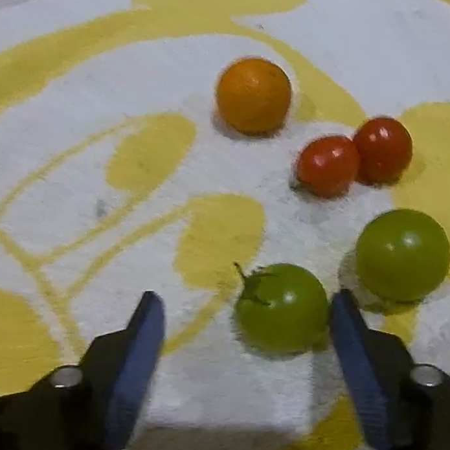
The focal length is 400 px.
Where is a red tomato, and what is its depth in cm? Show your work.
Position in the image: (381, 140)
Edge pixels: (379, 116), (389, 182)
Size in pixels = √((389 − 379)² + (182 − 116)²) = 67 px
Physical size ≈ 3.0 cm
Distance from the camera = focal length × physical size / size in pixels = 400 × 3.0 / 67 = 17.9 cm
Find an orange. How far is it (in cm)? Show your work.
Position in the image: (252, 92)
Edge pixels: (253, 57), (253, 135)
Size in pixels = 135 − 57 = 78 px
Physical size ≈ 3.8 cm
Distance from the camera = focal length × physical size / size in pixels = 400 × 3.8 / 78 = 19.5 cm
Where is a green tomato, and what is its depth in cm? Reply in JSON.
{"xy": [403, 254], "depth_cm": 12.3}
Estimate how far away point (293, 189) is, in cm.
17.6
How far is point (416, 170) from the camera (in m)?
0.184
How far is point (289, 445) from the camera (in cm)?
10.7
